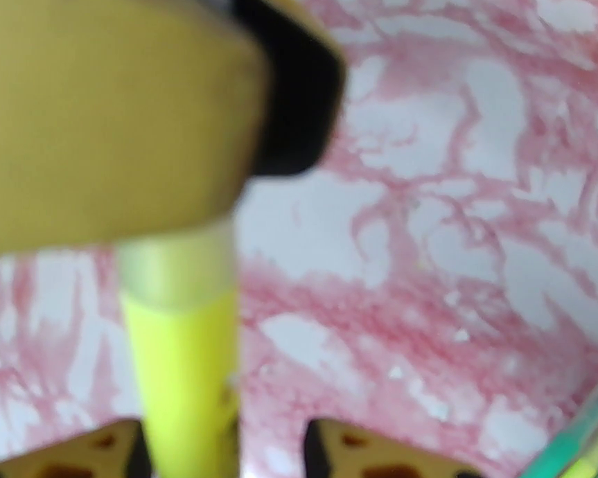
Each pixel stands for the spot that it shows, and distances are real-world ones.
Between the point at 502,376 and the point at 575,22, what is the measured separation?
219mm

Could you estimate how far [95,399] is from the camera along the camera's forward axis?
0.893 ft

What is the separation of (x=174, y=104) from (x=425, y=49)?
26.9 centimetres

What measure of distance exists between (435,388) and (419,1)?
24.0cm

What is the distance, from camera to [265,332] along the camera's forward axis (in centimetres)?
24.7

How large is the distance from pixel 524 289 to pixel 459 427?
7.2cm

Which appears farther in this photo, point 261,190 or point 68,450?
point 261,190

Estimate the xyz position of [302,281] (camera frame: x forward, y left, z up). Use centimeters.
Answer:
(24.8, -0.2, -2.3)

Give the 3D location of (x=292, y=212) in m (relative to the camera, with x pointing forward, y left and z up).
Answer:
(0.263, 0.003, 0.015)

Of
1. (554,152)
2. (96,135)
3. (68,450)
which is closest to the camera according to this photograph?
(96,135)

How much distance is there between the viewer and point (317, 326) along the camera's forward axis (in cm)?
23.8

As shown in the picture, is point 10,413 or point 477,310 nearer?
point 477,310

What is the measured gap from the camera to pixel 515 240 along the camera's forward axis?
0.213 metres

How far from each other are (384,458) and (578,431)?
0.505 ft

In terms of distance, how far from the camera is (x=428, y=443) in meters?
0.199

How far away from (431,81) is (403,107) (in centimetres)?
2.5

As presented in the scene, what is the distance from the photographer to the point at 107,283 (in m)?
0.297

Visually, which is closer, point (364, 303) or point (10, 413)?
point (364, 303)

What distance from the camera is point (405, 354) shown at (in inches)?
8.57

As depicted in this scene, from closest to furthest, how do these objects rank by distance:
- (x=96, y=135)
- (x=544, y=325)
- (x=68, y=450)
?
1. (x=96, y=135)
2. (x=68, y=450)
3. (x=544, y=325)

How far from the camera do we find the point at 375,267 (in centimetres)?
23.6

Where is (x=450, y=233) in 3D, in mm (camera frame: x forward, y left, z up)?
(227, -78, 2)

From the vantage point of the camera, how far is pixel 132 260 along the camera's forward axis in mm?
56
